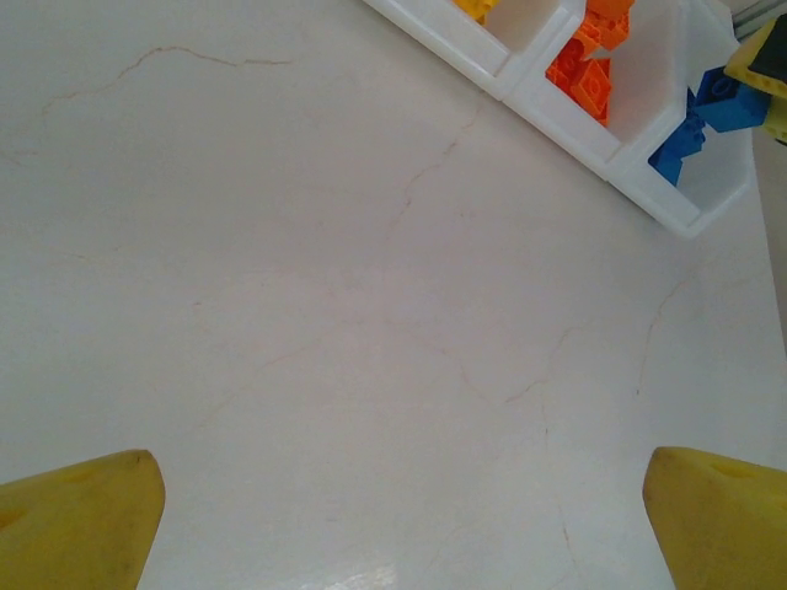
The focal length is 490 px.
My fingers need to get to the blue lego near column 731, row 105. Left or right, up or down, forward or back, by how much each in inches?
Right: 10 inches, then up: 2 inches, then forward: 12 inches

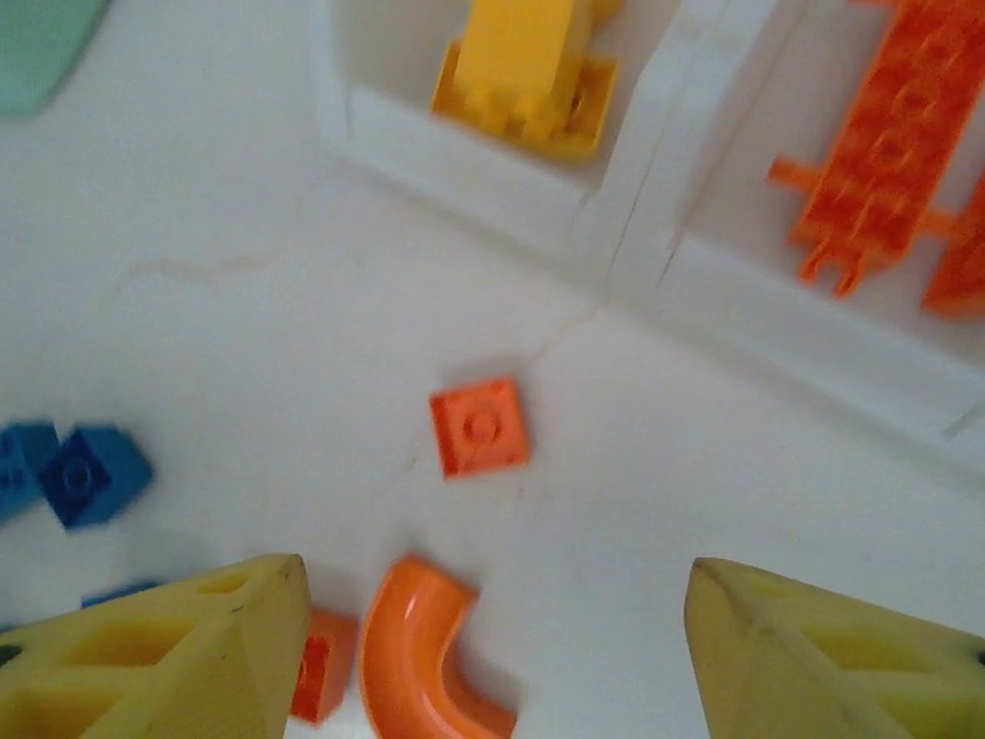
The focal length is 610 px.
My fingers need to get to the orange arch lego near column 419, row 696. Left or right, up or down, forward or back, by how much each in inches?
Left: 1 inch, then down: 5 inches, then forward: 3 inches

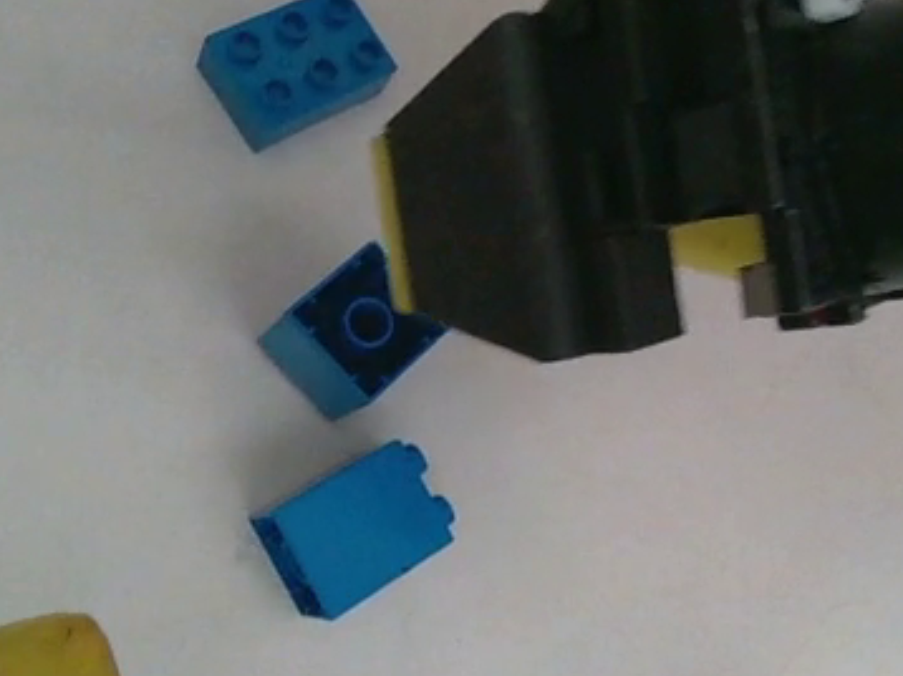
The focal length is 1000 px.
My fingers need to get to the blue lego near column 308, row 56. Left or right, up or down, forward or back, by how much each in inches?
Left: 3 inches, then up: 0 inches, then forward: 9 inches

